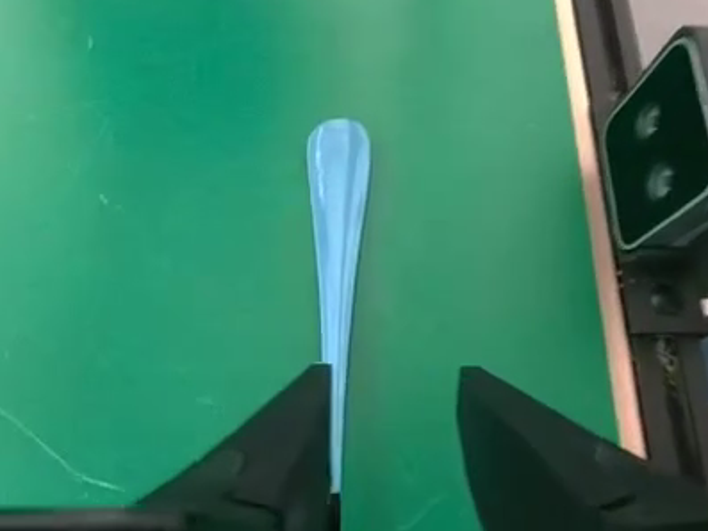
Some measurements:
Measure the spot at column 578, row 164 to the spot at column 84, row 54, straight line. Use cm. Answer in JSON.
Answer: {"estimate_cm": 16.8}
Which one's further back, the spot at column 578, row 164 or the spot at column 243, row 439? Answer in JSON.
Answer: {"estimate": "spot at column 578, row 164"}
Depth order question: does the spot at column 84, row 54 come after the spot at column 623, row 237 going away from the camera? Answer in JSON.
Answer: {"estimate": true}
